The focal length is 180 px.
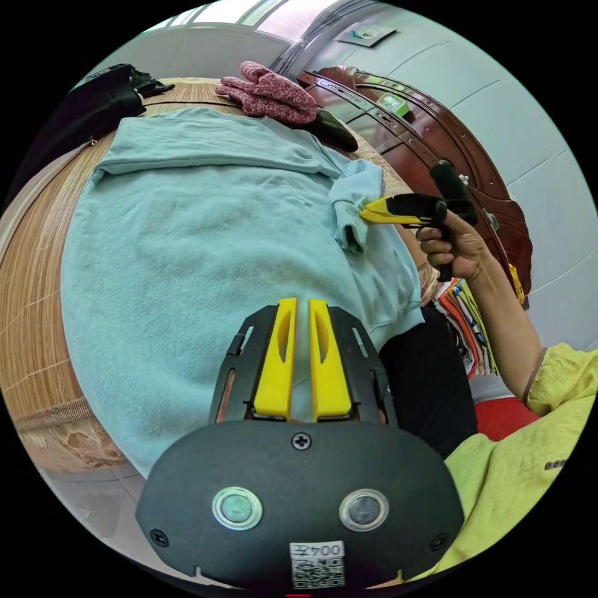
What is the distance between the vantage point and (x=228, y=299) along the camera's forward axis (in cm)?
16.5

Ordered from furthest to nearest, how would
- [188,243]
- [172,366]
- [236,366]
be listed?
[188,243] > [172,366] > [236,366]

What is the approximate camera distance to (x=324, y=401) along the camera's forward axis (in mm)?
64

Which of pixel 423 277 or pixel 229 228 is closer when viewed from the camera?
pixel 229 228

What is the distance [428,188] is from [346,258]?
866mm

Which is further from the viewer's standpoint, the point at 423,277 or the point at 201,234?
the point at 423,277

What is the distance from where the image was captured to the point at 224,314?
0.157m

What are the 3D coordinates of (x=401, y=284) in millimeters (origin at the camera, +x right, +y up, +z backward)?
(228, 45, -358)

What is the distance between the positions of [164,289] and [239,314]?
0.077 m

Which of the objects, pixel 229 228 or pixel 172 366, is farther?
pixel 229 228

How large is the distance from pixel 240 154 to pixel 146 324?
31.3 cm

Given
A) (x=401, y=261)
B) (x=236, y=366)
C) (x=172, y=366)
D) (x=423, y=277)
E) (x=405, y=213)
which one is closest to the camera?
(x=236, y=366)

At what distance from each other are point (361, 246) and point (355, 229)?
0.109ft

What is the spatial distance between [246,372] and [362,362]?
5.4 cm

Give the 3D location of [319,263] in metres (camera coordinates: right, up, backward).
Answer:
(0.026, 0.055, -0.230)

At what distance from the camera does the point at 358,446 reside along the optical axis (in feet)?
0.143

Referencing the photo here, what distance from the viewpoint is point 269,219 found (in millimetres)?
230

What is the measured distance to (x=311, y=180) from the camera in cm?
34.2

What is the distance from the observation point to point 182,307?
0.455 ft

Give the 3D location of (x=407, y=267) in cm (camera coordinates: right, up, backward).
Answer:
(27.9, 9.6, -40.2)

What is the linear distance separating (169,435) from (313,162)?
53.7cm

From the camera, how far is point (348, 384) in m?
0.070

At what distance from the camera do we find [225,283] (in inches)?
6.65
